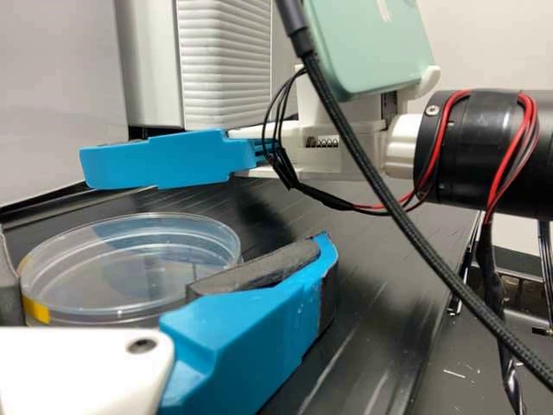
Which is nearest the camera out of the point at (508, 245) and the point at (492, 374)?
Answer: point at (492, 374)
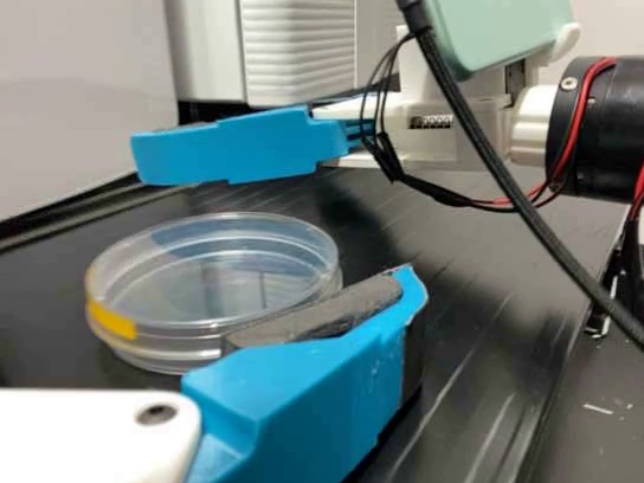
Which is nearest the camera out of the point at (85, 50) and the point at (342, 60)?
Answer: point at (85, 50)
